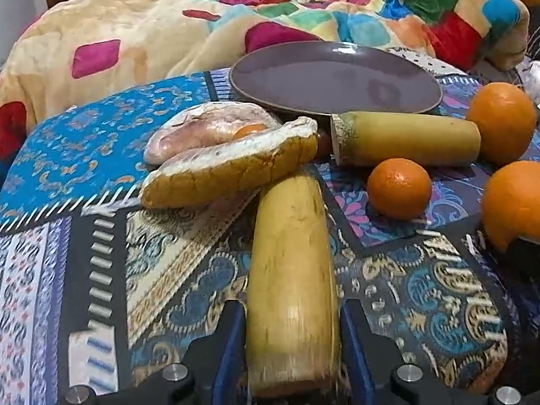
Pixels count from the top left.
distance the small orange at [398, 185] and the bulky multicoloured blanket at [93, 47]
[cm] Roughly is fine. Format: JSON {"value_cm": 58}
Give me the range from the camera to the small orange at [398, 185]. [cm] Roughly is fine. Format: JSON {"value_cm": 17}
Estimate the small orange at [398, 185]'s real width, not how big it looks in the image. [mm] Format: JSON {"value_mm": 35}
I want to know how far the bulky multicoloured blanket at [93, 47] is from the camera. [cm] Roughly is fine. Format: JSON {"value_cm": 45}
